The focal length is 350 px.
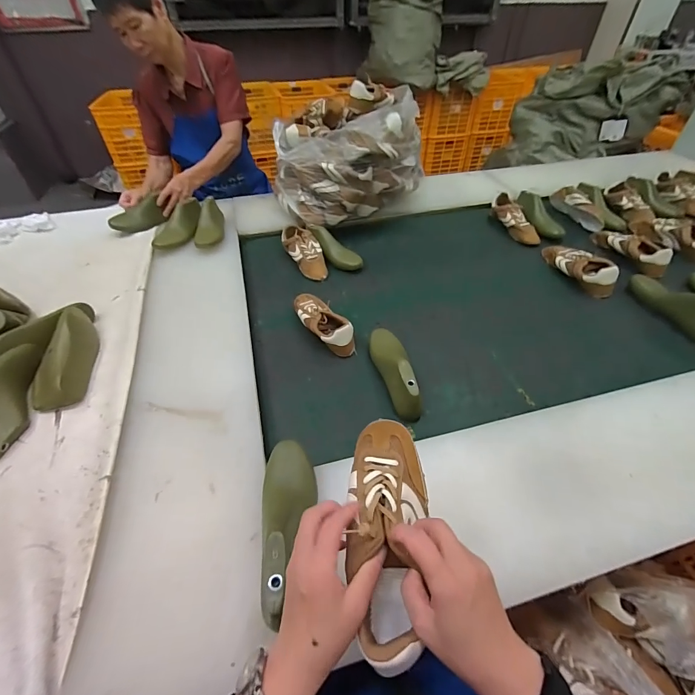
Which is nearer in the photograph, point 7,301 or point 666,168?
point 7,301

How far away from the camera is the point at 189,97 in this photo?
4.054ft

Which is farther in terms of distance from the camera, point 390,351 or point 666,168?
point 666,168

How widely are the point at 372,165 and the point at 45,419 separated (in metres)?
0.999

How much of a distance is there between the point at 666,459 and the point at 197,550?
725 millimetres

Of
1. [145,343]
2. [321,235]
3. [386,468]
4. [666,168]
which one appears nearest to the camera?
[386,468]

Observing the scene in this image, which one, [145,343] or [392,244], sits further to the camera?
[392,244]

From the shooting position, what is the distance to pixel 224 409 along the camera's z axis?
0.651 meters

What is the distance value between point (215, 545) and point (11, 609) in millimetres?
247

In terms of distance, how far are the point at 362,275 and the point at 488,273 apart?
0.359m

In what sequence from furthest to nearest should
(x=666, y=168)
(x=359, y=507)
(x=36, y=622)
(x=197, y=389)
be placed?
(x=666, y=168), (x=197, y=389), (x=36, y=622), (x=359, y=507)

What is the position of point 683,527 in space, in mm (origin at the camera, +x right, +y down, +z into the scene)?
(486, 260, 509)

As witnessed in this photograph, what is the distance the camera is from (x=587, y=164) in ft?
5.062

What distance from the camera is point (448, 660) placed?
0.263 meters

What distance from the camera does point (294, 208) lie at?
1.116 meters

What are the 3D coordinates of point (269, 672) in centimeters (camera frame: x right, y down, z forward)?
(-6.1, 25.3, 27.4)

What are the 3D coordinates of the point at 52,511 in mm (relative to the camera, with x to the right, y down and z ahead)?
(-436, 242, 521)

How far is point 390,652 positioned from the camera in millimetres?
275

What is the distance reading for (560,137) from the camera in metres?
1.645

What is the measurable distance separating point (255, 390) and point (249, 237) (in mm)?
675

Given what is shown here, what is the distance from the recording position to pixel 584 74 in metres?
1.582

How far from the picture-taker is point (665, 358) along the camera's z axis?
0.783 meters

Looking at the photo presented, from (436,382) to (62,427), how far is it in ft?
2.325
